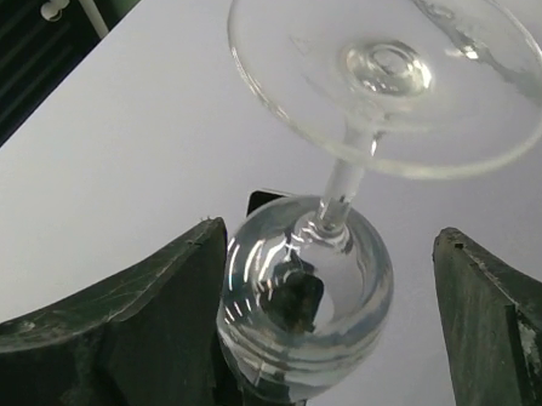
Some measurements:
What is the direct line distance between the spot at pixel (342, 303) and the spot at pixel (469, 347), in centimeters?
Looks like 7.2 cm.

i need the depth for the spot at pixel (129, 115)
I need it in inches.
About 31.7 in from the camera.

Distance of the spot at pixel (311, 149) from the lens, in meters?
Looks like 0.806 m.

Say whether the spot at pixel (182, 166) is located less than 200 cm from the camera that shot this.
Yes

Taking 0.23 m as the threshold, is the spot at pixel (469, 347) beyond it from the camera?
No

